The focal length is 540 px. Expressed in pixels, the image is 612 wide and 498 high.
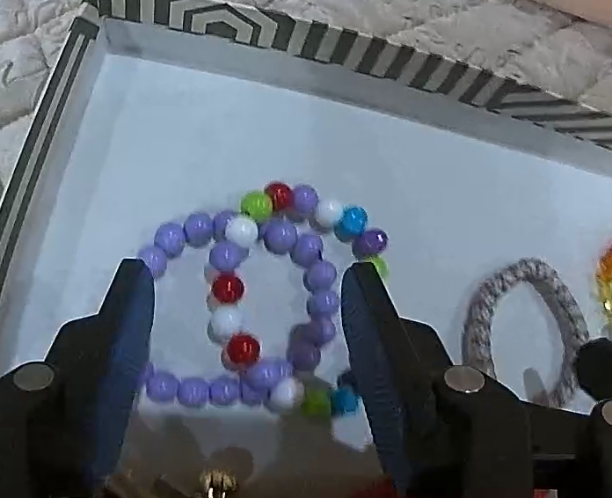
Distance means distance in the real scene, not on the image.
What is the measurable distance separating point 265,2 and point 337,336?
13.6 centimetres

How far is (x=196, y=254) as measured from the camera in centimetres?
16.8

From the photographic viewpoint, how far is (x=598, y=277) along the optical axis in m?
0.205

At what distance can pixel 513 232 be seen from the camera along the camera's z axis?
200mm

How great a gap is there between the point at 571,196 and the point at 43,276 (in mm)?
206

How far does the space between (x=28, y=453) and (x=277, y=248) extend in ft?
0.380

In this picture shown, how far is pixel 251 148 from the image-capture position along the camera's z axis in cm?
18.2

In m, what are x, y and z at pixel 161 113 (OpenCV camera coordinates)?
(-0.049, -0.046, 0.177)

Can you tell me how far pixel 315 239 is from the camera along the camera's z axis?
174 millimetres

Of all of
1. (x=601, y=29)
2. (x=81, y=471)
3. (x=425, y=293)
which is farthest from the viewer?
(x=601, y=29)

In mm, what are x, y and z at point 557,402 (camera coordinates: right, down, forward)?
(95, 61, 186)

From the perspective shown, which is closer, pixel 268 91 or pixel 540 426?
pixel 540 426

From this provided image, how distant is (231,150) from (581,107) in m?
0.132

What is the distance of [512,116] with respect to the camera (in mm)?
193

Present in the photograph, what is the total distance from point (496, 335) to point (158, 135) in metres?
0.138

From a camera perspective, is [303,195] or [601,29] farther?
[601,29]

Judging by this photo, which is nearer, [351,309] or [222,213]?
[351,309]

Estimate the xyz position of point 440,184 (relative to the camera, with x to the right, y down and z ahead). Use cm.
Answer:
(5.1, -2.3, 19.8)

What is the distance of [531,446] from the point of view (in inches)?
3.02

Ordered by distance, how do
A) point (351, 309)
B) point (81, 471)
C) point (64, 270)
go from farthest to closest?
point (64, 270) > point (351, 309) > point (81, 471)

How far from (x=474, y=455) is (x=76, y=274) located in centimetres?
12.9

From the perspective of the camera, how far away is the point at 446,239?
0.631 ft

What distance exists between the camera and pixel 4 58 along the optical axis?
0.174 metres
